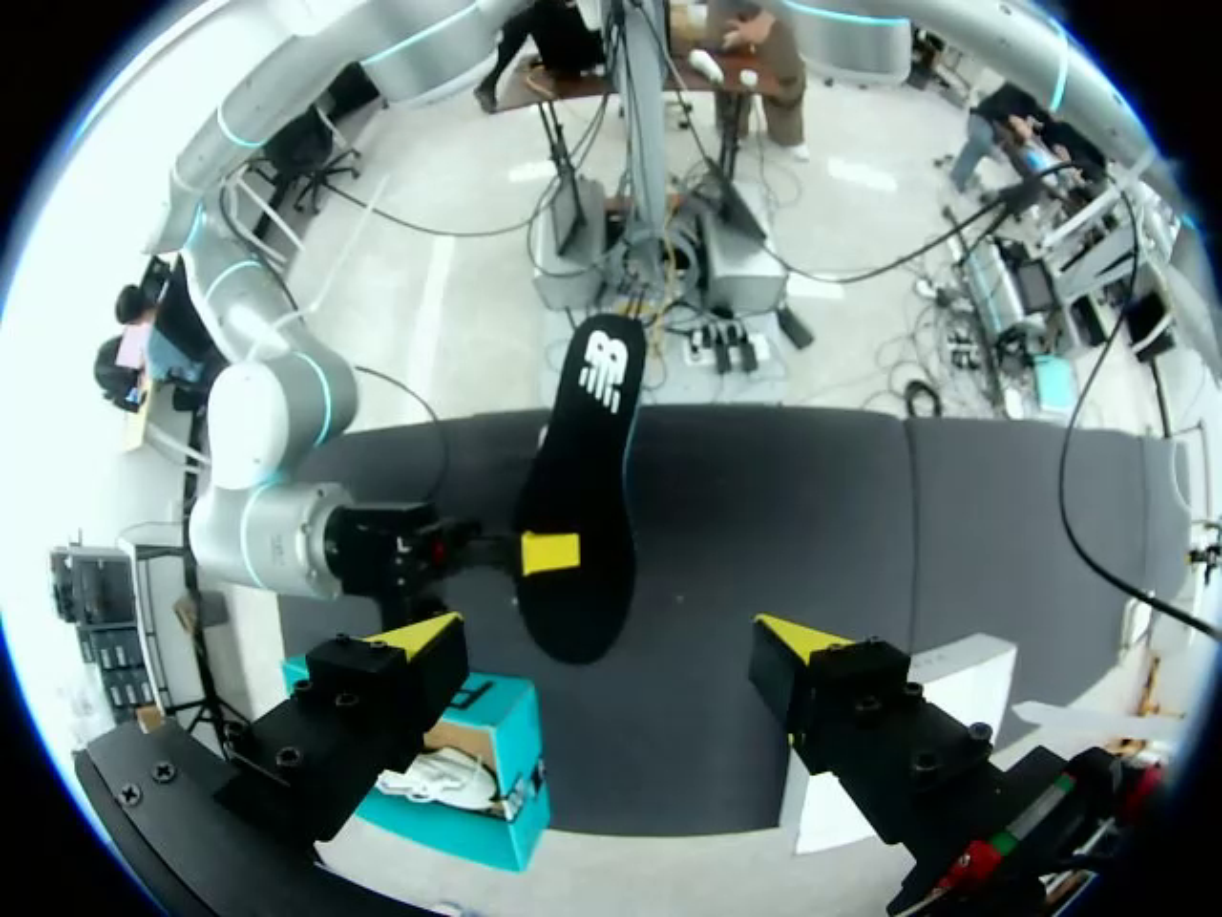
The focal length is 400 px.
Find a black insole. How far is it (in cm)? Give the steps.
Position in the image: (575, 610)
Endpoints: (523, 485), (623, 490)
Size in the image = √((623 - 523)² + (490 - 485)²) = 100 px
True size ≈ 6.9 cm
Depth = focal length × true size / size in the image = 400 × 6.9 / 100 = 27.6 cm
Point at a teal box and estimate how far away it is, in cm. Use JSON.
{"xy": [489, 715], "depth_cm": 40.8}
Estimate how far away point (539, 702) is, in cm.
52.3
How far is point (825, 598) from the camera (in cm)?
49.2
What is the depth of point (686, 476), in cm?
54.2
